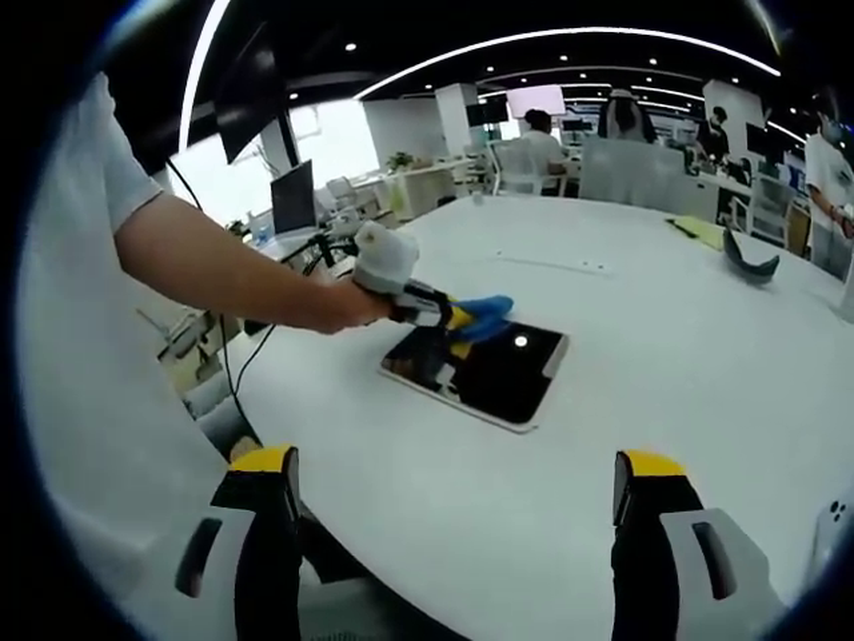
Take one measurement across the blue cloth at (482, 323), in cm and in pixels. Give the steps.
Actual size ≈ 6.3 cm
Edge pixels: (482, 298), (482, 341)
Size in pixels = 341 - 298 = 43 px
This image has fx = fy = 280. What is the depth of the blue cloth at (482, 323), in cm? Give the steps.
Depth = focal length * actual size / size in pixels = 280 * 6.3 / 43 = 41.0 cm
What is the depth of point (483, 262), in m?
0.601
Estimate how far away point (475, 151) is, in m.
4.567
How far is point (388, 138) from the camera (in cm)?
475.7
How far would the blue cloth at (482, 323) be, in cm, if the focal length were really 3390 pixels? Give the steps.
Depth = focal length * actual size / size in pixels = 3390 * 6.3 / 43 = 496.7 cm
